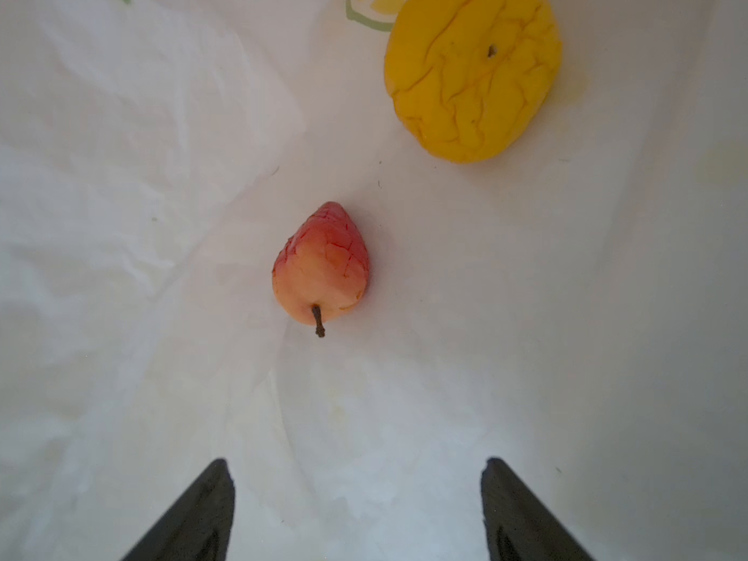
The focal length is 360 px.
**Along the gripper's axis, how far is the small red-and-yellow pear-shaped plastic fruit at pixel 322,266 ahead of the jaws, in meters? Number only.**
0.104

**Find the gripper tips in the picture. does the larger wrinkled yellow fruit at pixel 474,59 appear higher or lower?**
higher

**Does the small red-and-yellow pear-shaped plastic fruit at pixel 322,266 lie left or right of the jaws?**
left

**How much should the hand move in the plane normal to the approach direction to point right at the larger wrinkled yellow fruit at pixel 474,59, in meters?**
right by 0.045, up by 0.093

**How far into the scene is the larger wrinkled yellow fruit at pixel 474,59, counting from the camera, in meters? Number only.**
0.131

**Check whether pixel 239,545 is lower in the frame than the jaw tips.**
yes

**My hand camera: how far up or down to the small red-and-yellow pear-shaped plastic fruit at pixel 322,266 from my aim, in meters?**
up by 0.008

